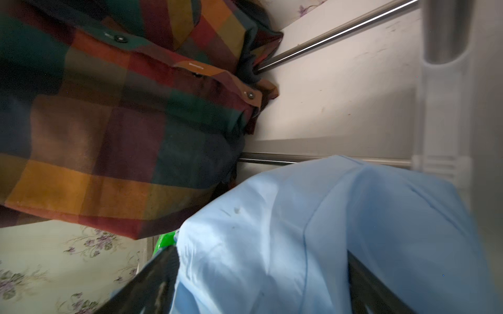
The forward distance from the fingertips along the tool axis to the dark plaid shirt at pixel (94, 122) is 9.9 centimeters.
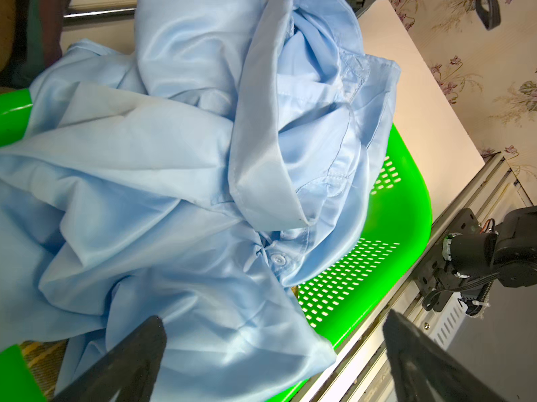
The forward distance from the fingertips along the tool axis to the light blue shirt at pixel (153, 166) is 6.4 centimeters.
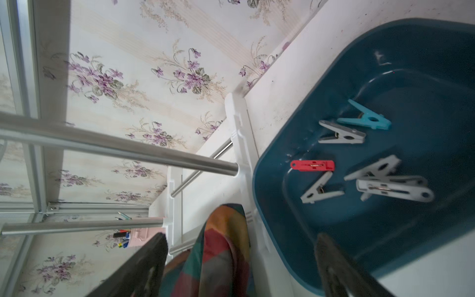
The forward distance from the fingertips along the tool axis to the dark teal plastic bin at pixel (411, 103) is 12.1 centimeters.
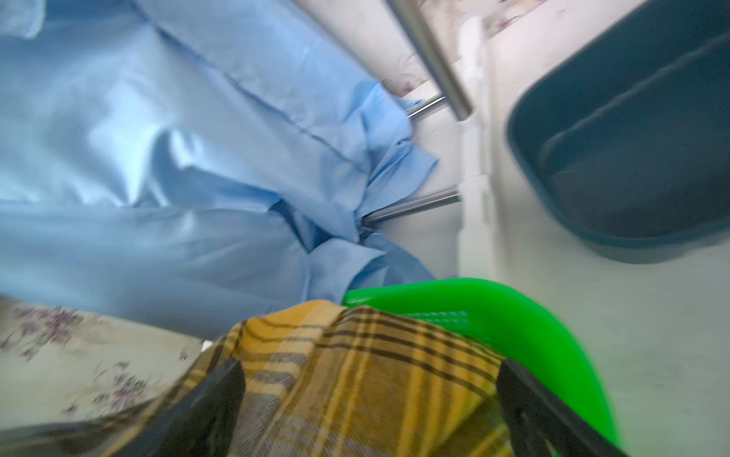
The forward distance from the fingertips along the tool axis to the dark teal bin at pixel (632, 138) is 16.7 centimeters.
